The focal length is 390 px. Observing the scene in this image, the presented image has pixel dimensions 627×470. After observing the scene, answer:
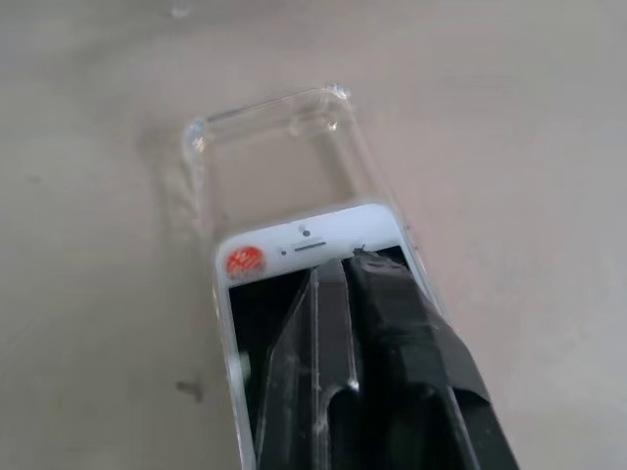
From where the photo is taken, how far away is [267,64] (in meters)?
0.164

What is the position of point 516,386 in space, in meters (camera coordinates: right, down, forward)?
(0.058, 0.042, 0.105)

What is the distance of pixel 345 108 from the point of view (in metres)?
0.151

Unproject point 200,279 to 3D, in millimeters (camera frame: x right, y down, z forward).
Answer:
(-35, 15, 127)

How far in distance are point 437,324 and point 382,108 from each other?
0.355 feet

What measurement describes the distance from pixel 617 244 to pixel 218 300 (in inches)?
4.86

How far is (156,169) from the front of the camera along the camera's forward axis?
146 millimetres

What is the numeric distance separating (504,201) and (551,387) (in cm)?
5.9

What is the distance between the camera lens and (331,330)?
0.062 metres

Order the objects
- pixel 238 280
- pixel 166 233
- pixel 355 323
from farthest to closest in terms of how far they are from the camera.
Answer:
pixel 166 233 > pixel 238 280 > pixel 355 323

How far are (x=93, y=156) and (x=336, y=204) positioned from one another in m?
0.098

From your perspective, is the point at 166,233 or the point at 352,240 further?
the point at 166,233

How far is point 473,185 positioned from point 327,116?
0.060 meters

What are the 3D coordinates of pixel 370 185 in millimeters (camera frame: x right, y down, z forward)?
(22, -18, 137)

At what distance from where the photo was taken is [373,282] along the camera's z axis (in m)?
0.071

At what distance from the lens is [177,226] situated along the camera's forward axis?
13.6 cm

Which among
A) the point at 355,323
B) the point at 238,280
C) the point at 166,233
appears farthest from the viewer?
the point at 166,233

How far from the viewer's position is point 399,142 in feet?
0.467

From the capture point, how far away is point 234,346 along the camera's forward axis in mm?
101

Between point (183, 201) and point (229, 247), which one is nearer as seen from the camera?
point (229, 247)

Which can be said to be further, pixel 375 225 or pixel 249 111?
pixel 249 111

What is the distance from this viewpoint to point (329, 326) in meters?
0.063
